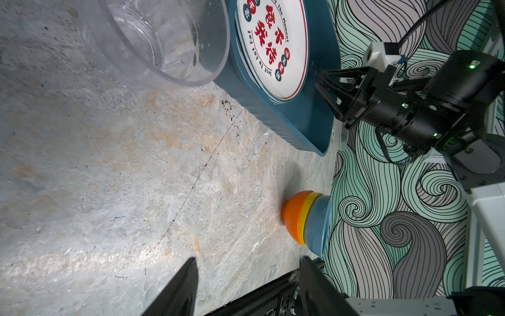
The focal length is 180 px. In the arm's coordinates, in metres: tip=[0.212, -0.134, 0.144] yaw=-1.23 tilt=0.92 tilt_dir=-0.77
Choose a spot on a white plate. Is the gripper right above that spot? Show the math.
White plate: at (271, 20)
Going straight down, the gripper lands at: (143, 206)
Offset right in the image ≈ 0.180 m
Offset up in the image ≈ 0.234 m
Image right, in the arm's axes = (cos(yaw), sin(yaw)) = (cos(-1.23), sin(-1.23)) = (0.334, -0.942)
Image up, in the arm's axes = (-sin(yaw), cos(yaw)) = (0.942, 0.334)
Move = offset right × image right + offset up × image up = 0.180 × (0.334, -0.942) + 0.234 × (0.942, 0.334) = (0.281, -0.091) m
Goal = tip + move = (0.212, -0.134) + (0.281, -0.091) = (0.493, -0.225) m
Distance to move = √(0.281² + (-0.091)²) = 0.295 m
Lined up (within 0.02 m)? 0.295 ≥ 0.02, so no
